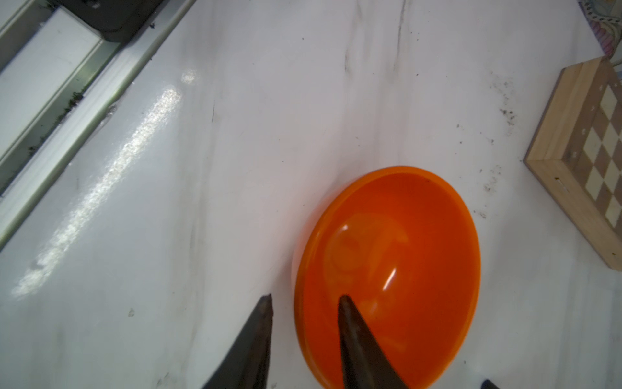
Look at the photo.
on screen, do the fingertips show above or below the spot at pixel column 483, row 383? Above.
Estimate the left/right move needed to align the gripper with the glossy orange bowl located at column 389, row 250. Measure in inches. 2.2 inches to the right.
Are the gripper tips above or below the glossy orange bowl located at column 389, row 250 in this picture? Below.
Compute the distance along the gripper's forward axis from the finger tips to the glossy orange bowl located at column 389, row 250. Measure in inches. 1.9 inches.
